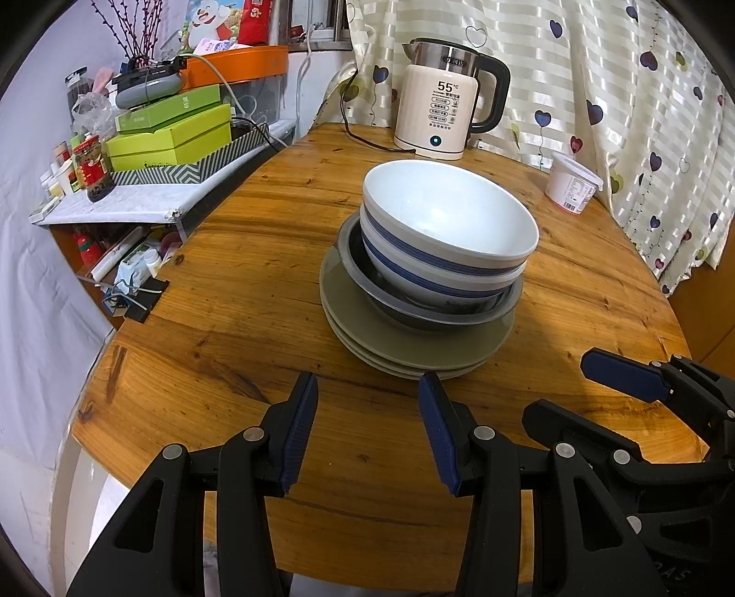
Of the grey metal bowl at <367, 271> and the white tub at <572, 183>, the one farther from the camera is the white tub.
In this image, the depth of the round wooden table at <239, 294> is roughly two hundred twenty-five millimetres.
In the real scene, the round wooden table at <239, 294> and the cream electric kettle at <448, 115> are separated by four hundred fifty-two millimetres, point to point.
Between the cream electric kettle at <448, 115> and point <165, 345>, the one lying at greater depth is the cream electric kettle at <448, 115>.
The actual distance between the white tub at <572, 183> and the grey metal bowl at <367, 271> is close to four hundred seventy-five millimetres.
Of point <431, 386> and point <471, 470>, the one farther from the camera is point <431, 386>.
